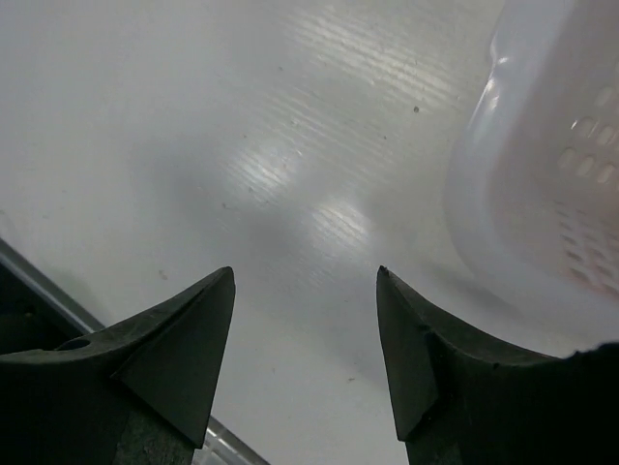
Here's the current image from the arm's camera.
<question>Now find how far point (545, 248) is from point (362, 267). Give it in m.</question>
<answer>About 0.104 meters</answer>
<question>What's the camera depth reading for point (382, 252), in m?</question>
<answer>About 0.238 meters</answer>
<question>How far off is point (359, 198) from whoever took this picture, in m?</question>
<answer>About 0.237 meters</answer>
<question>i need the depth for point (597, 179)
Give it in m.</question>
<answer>About 0.192 meters</answer>
